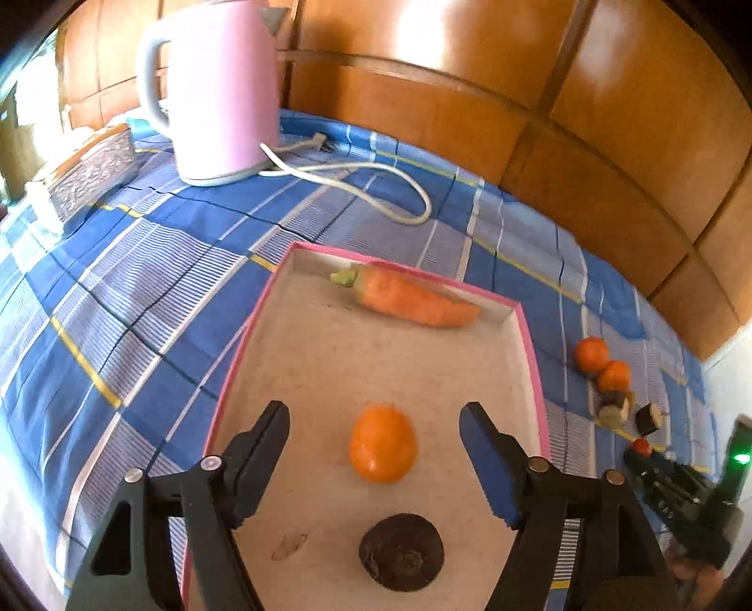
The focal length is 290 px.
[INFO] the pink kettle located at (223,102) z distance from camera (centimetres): 20.7
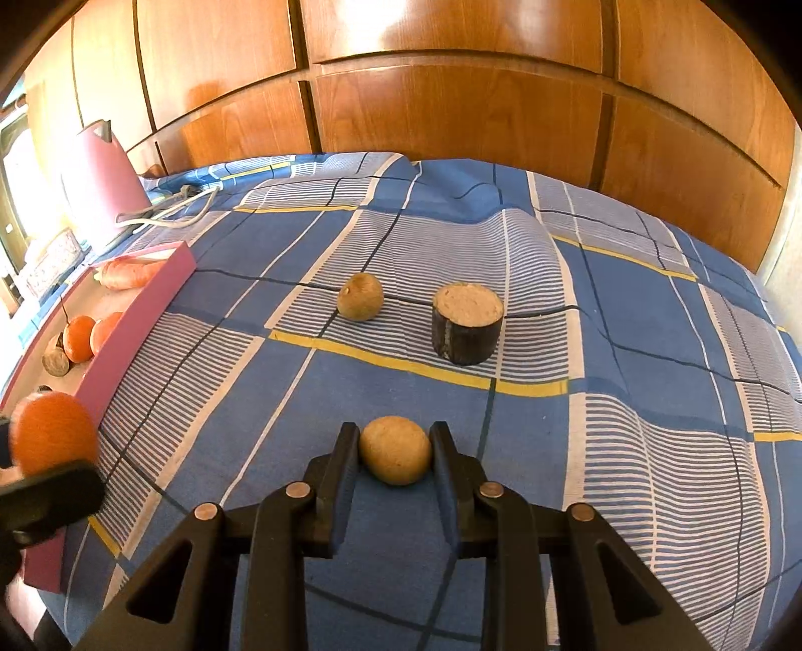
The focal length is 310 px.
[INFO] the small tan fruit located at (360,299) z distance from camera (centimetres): 16.1
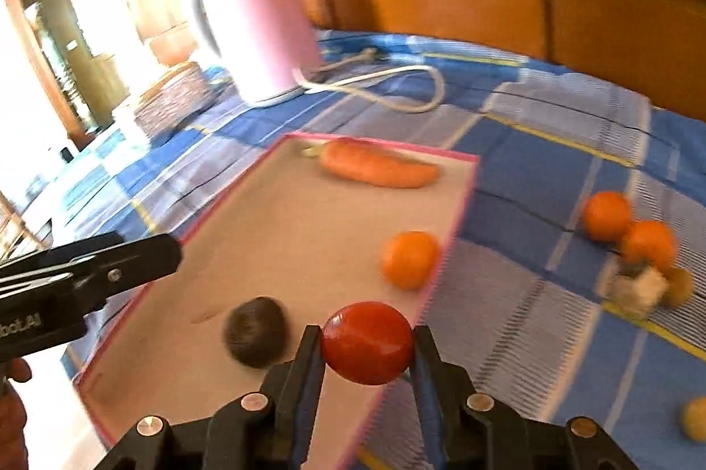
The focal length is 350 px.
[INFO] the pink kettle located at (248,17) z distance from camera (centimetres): 39.1
